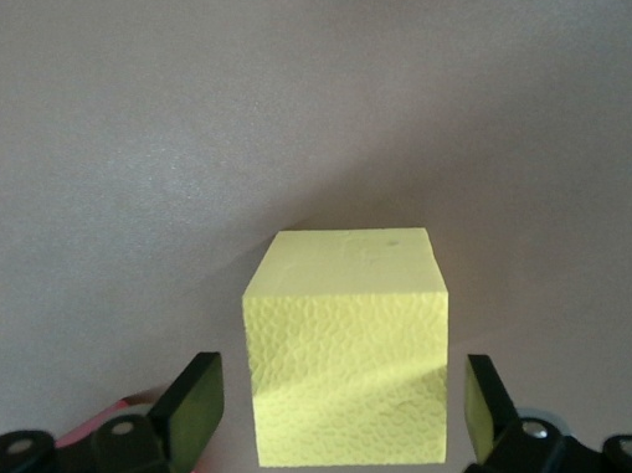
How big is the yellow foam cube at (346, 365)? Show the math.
Real size: about 8.1 cm
Endpoints: (344, 231), (349, 463)
Size in pixels = sqrt((349 - 344)^2 + (463 - 231)^2) = 232 px
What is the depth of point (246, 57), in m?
0.181
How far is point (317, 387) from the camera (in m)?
0.146
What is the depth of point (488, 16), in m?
0.178
